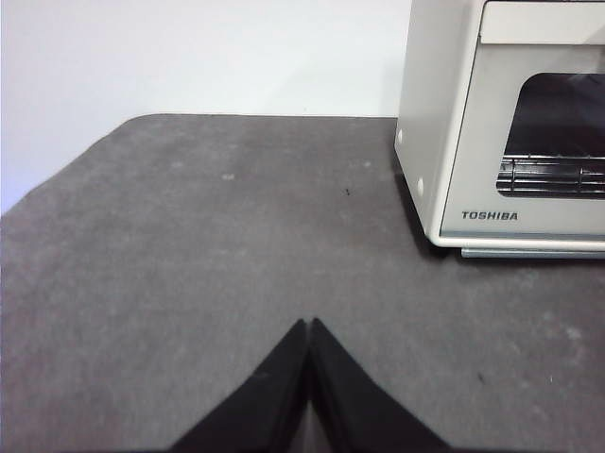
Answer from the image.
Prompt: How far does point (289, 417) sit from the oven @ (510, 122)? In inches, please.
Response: 10.4 inches

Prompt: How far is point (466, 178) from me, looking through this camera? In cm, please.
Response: 31.1 centimetres

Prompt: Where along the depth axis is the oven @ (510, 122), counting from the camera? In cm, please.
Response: 28.7 centimetres

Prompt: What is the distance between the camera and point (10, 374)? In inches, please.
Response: 10.4 inches

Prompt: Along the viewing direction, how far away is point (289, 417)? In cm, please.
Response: 8.9 centimetres

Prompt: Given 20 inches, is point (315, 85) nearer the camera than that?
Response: no

